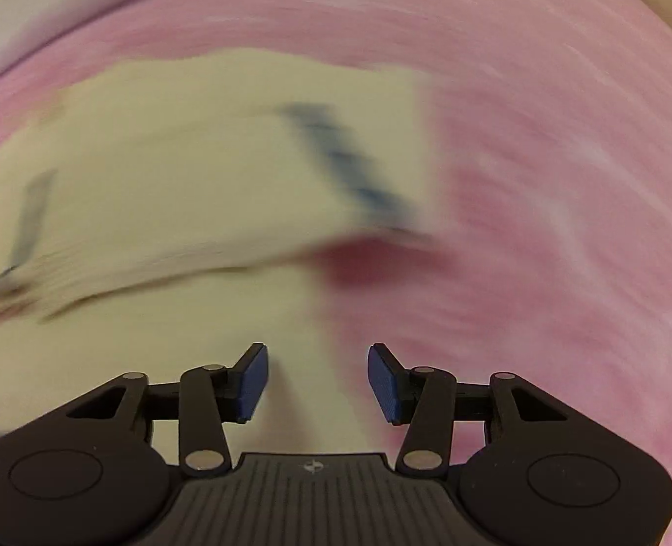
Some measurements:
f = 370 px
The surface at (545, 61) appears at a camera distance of 29 centimeters.
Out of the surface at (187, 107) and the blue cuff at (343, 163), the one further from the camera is the surface at (187, 107).
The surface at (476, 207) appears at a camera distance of 22 centimeters.
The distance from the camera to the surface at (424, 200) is 23 centimeters.
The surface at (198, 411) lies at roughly 7 centimeters from the camera.
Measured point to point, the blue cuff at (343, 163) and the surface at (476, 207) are 9 centimeters apart.
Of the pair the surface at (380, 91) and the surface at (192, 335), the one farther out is the surface at (380, 91).
